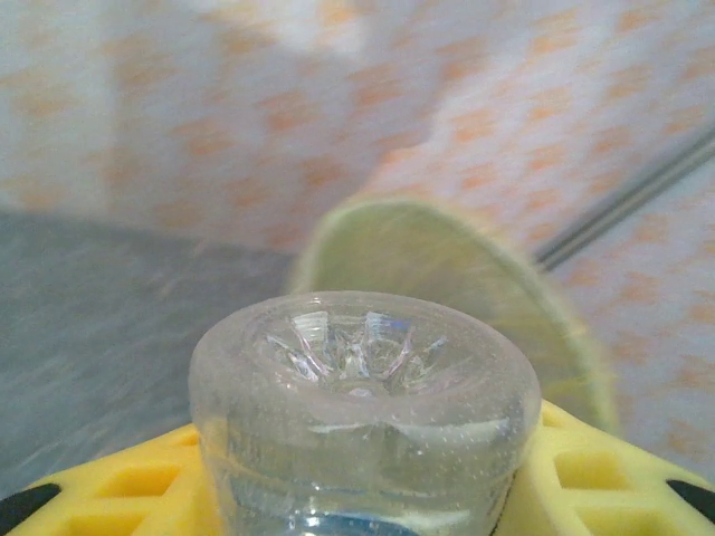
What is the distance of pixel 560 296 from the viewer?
2.611 ft

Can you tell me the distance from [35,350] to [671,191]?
84.5cm

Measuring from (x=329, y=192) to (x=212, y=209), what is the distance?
148mm

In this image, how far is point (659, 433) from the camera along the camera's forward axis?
63.5 centimetres

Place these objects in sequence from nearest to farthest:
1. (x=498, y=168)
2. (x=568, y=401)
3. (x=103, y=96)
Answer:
(x=568, y=401), (x=103, y=96), (x=498, y=168)

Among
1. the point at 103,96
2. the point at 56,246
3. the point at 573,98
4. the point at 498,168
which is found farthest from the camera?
the point at 498,168

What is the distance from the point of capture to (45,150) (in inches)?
17.06

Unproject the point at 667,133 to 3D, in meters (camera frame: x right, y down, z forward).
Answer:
(0.442, -0.190, 0.610)

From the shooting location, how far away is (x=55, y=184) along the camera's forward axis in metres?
0.468

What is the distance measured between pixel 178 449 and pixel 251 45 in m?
0.397

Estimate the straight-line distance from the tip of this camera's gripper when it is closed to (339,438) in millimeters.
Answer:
34

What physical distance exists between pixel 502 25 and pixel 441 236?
22.2cm

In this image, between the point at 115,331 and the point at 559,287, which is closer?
the point at 115,331

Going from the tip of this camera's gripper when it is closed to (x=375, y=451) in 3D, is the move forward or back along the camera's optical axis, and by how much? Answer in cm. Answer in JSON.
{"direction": "back", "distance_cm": 3.3}

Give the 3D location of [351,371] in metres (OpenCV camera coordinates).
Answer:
(0.000, 0.026, 0.113)

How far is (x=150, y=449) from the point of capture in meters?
0.075

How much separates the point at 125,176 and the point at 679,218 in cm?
75.4

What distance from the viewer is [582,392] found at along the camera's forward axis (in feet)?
1.111

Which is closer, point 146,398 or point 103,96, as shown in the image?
point 103,96

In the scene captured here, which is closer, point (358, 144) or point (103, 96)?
point (103, 96)

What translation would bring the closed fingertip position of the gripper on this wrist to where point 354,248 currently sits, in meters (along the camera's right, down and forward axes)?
(0.001, -0.052, 0.276)

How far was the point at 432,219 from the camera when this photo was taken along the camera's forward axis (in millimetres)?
380

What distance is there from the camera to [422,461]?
61mm

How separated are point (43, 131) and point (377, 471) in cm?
49.2

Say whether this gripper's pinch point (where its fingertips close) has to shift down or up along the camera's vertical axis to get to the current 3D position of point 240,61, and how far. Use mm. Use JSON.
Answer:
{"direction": "up", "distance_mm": 226}

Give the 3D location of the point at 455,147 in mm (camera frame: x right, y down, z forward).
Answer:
(130, -152, 552)

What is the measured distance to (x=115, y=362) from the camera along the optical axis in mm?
446
